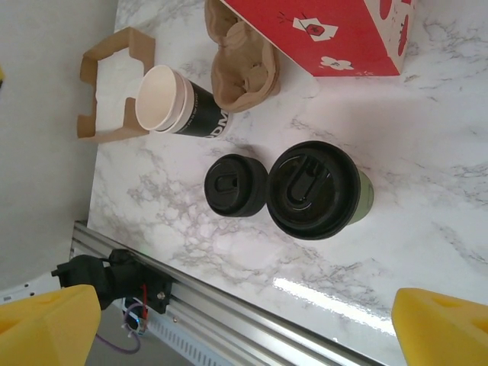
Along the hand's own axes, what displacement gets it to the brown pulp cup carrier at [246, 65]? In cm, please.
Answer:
0.1 centimetres left / 4.9 centimetres up / 40.9 centimetres forward
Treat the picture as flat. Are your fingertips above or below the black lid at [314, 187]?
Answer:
below
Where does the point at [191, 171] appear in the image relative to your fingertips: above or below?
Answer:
above
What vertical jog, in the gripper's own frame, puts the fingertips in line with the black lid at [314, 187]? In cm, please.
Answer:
3.4 centimetres down
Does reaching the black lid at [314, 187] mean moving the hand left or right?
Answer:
right
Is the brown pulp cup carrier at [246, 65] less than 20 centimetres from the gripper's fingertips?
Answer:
no
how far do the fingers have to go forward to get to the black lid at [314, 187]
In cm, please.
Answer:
approx. 15.8 centimetres
